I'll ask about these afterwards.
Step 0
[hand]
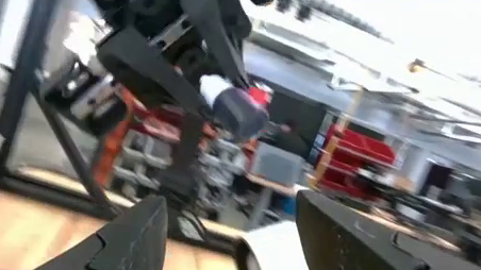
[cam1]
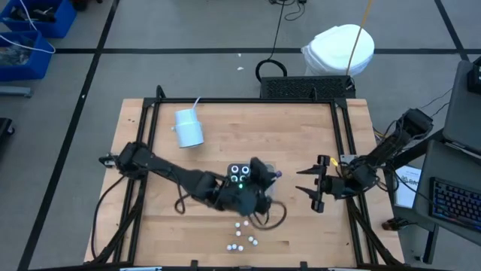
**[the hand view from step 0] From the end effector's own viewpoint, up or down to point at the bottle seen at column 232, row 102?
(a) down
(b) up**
b

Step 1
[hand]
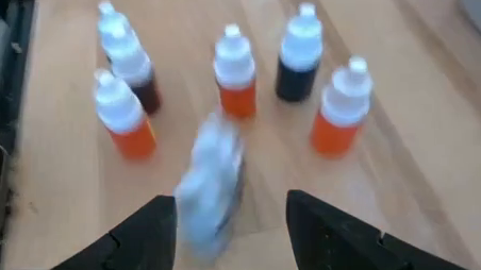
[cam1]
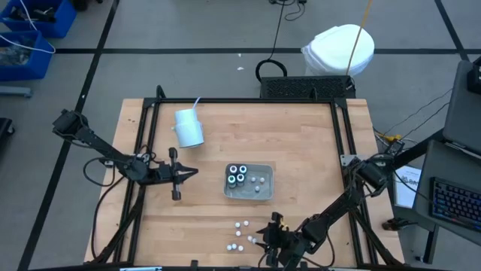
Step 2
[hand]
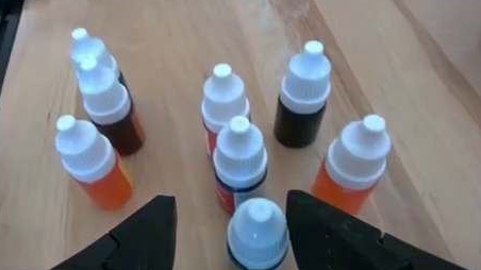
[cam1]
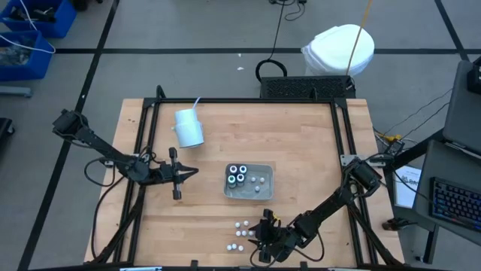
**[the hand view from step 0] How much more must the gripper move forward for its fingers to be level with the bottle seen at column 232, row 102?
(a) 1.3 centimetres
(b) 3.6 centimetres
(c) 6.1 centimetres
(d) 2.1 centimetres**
c

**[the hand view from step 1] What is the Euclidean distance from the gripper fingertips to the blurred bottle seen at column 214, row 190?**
1.7 centimetres.

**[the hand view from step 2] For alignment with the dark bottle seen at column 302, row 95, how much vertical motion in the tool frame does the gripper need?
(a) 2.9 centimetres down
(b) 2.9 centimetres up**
b

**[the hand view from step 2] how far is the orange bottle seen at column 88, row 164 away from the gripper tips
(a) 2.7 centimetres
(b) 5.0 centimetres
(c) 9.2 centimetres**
b

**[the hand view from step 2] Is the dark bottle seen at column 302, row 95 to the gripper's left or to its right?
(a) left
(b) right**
b

